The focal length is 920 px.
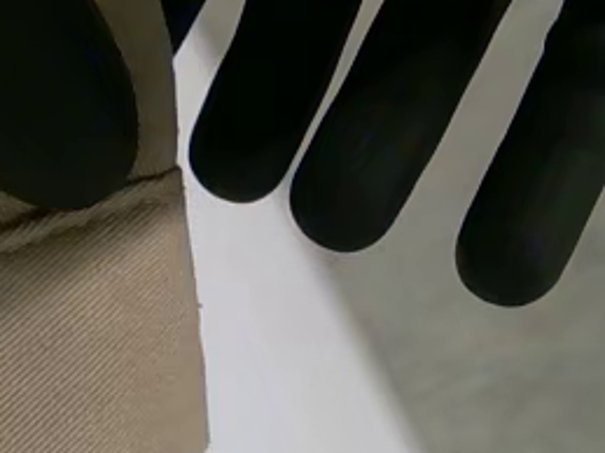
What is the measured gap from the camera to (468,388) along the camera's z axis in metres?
0.63

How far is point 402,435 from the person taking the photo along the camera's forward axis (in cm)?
64.0

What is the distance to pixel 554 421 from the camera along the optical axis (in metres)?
0.62

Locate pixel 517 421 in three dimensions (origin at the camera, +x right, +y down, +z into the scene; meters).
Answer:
(0.143, 0.132, 0.626)

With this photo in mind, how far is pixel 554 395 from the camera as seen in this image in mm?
616

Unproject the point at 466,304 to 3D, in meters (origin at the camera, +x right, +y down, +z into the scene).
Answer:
(0.107, 0.052, 0.619)

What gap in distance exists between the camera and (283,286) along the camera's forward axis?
559 mm

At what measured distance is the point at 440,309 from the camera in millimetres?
624

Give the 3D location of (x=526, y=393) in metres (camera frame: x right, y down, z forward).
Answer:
(0.148, 0.112, 0.621)

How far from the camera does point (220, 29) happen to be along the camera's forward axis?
2.044 ft

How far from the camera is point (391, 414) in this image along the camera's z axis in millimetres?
633

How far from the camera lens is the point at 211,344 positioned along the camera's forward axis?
0.43 m
